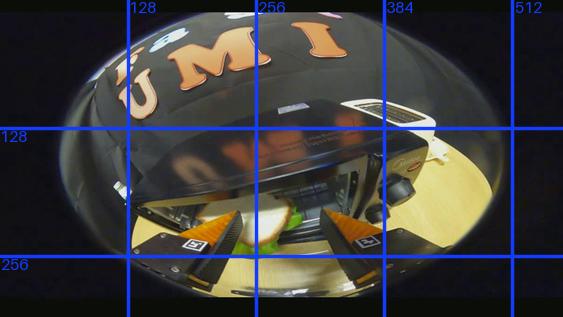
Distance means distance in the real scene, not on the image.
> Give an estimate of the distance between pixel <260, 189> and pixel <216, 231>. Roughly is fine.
5 cm.
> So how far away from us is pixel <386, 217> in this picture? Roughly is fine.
13 cm.
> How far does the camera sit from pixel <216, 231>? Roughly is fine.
10 cm.
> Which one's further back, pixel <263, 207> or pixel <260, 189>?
Pixel <263, 207>.
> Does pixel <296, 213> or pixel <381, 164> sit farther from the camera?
Pixel <296, 213>.
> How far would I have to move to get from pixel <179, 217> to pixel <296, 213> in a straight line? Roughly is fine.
20 cm.
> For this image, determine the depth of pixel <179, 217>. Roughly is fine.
20 cm.
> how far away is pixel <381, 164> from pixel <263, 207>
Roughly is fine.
16 cm.
